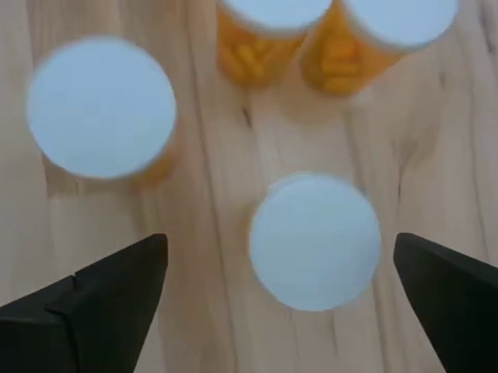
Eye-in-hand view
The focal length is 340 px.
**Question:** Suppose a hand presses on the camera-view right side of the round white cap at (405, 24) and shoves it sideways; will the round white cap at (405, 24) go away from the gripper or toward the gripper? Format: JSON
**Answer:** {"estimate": "toward the gripper"}

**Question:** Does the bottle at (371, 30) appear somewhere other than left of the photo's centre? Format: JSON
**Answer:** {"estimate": "yes"}

